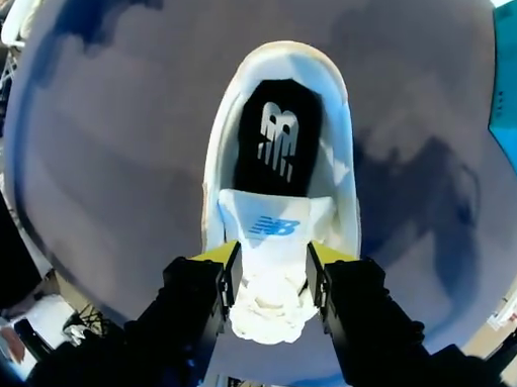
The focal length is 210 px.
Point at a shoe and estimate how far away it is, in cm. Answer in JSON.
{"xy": [279, 180], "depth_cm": 16.7}
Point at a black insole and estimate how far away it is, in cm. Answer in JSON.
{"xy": [279, 127], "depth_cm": 15.9}
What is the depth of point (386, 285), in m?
0.23
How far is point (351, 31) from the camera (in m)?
0.18
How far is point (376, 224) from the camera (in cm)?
21.5
